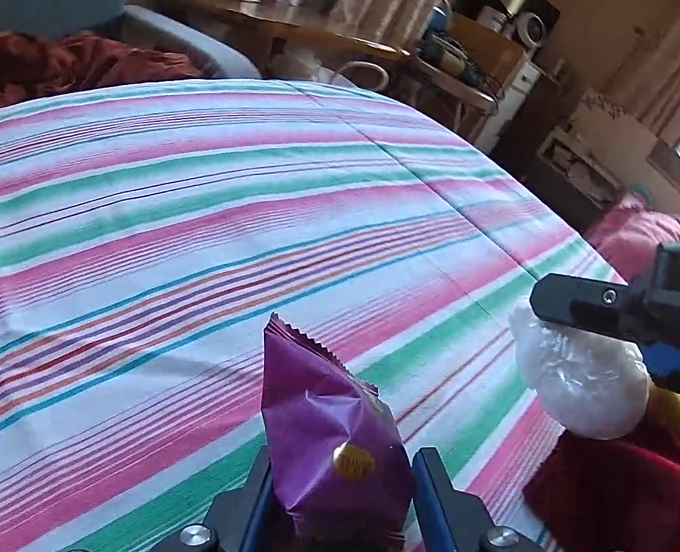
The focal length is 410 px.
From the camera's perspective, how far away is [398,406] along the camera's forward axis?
0.534 ft

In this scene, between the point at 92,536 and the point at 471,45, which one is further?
the point at 471,45

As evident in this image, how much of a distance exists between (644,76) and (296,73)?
90.77 inches

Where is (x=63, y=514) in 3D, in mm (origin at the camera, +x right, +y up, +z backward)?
(-82, -64, -85)

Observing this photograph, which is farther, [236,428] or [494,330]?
[494,330]

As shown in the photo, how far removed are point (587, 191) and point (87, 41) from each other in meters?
2.44

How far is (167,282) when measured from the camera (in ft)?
0.56

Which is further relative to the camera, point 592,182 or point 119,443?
point 592,182

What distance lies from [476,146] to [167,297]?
208.9 centimetres

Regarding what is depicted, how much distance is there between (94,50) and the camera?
42.2 cm

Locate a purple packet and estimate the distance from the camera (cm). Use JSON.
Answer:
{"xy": [333, 437], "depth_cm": 9.4}

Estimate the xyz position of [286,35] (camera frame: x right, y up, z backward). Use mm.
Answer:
(-106, 486, -719)

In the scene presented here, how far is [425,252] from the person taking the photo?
0.27 meters

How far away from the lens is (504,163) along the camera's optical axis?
2.25 metres

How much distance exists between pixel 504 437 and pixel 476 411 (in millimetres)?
18

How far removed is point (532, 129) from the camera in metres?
2.17

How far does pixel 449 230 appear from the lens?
306 millimetres

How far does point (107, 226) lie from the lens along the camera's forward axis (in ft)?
0.59
